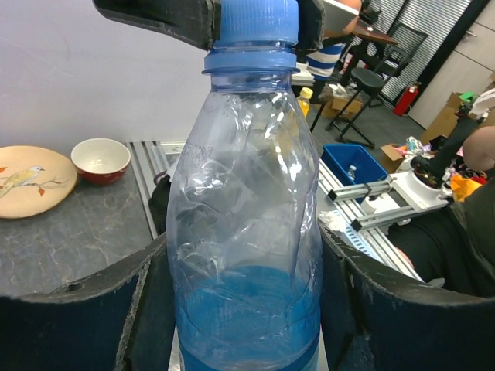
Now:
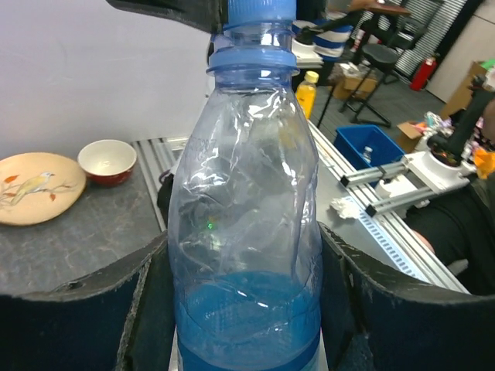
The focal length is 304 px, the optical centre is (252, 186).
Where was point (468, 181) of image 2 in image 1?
[447, 202]
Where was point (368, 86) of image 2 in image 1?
[354, 108]
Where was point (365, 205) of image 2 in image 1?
[351, 220]
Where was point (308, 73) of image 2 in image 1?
[303, 88]
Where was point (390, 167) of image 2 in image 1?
[376, 185]
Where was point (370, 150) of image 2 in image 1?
[355, 168]
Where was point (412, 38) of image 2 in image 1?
[397, 66]
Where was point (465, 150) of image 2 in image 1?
[446, 173]
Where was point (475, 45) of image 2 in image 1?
[454, 78]
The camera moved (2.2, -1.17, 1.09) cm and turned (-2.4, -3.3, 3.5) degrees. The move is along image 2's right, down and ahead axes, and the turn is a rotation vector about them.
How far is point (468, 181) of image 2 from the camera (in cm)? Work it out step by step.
In image 1: (447, 202)
Lens distortion: small
Without the rotation = (447, 202) rotated by (2.4, 3.3, -3.5) degrees = (473, 177)
Parallax in x = 473 - 468 = 5 px, too small to triangulate
Depth by eye ~ 90.7 cm
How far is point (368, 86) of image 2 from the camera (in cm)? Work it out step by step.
In image 1: (354, 108)
Lens distortion: small
Without the rotation = (354, 108) rotated by (2.4, 3.3, -3.5) degrees = (370, 86)
Parallax in x = 370 - 368 = 2 px, too small to triangulate
Depth by eye ~ 298.0 cm
